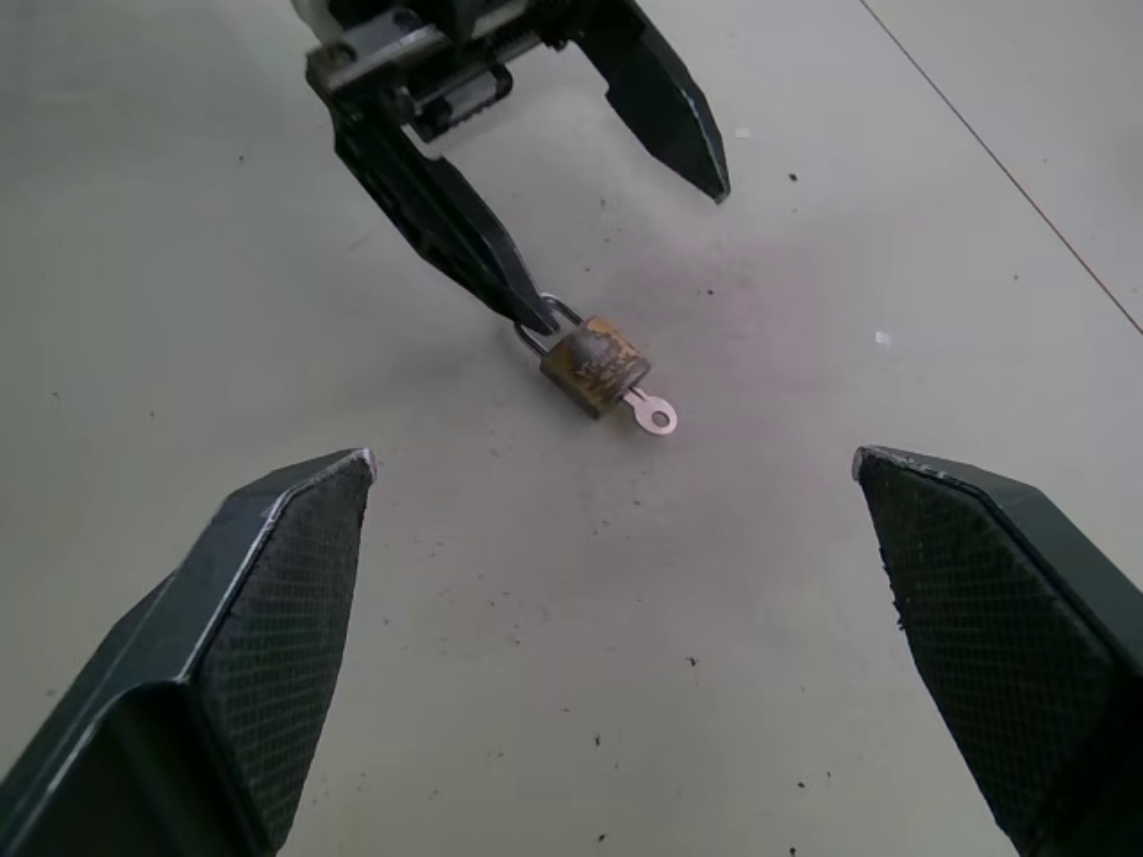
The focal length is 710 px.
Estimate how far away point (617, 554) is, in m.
0.19
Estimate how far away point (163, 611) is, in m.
0.06
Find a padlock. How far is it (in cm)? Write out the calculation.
Pixel: (593, 365)
Edges: (575, 400), (628, 341)
Apparent span = sqrt((628 - 575)^2 + (400 - 341)^2) = 79 px
Actual span ≈ 2.4 cm
Depth = focal length * actual span / apparent span = 710 * 2.4 / 79 = 21.6 cm
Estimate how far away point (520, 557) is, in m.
0.19
